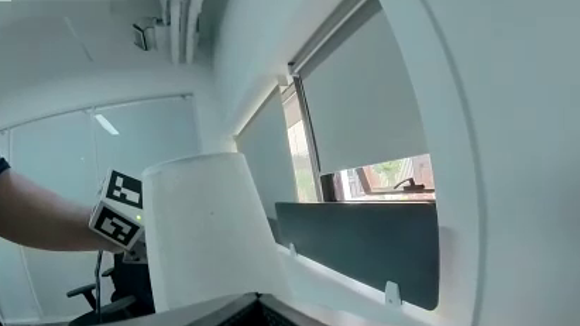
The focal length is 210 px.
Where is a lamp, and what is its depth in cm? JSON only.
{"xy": [209, 226], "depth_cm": 17.1}
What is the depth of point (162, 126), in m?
2.387
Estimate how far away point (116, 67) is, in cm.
212.5
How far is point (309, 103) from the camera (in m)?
1.131
